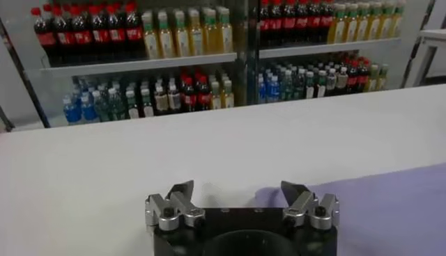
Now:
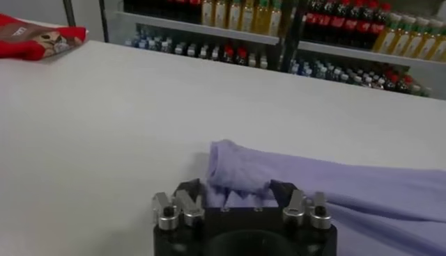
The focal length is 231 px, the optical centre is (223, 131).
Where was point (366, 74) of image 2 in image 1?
[327, 66]
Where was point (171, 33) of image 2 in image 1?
[117, 77]
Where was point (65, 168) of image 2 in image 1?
out of view
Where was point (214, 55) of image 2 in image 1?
[172, 88]
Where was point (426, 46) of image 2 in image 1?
[373, 27]
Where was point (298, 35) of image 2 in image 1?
[256, 44]
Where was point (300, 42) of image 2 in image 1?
[260, 51]
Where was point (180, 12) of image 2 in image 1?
[121, 52]
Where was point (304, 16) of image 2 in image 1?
[257, 24]
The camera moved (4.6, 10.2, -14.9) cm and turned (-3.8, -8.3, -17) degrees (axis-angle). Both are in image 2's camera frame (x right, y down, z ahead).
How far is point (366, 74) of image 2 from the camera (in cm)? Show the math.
Same point in image 1: (327, 66)
Lens distortion: small
Without the rotation = (327, 66) rotated by (3.8, 8.3, 17) degrees = (391, 85)
Disparity in x = 391 - 366 = 25 px
Pixels from centre = 391 - 223 = 168 px
Depth = (focal length * move right - pixels from centre * move ahead) / disparity = (231 * 4.6 - 168 * (-14.9)) / 25 = (1062.6 - (-2503.2)) / 25 = 3565.8 / 25 = 142.6 cm
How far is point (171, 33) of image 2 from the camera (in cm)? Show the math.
Same point in image 1: (117, 77)
Lens distortion: small
Without the rotation = (117, 77) rotated by (3.8, 8.3, 17) degrees = (175, 41)
Disparity in y = 41 - 33 = 8 px, too small to triangulate
Estimated depth: about 149.1 cm
